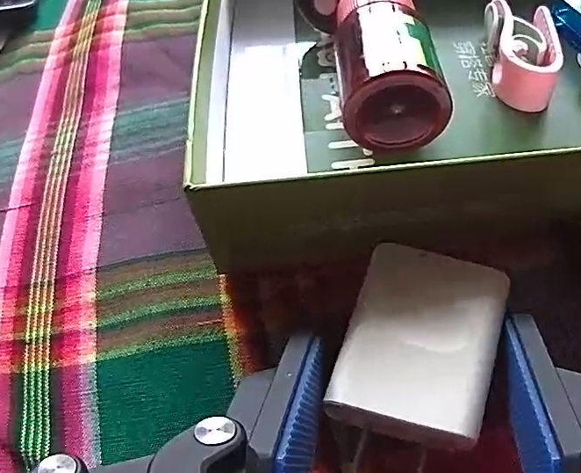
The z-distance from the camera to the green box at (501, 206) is 4.8 inches.
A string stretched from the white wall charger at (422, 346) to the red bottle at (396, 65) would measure 2.9 inches.
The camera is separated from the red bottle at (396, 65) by 5.3 inches.
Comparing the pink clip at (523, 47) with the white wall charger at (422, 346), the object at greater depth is the pink clip.
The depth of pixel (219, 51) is 6.8 inches.
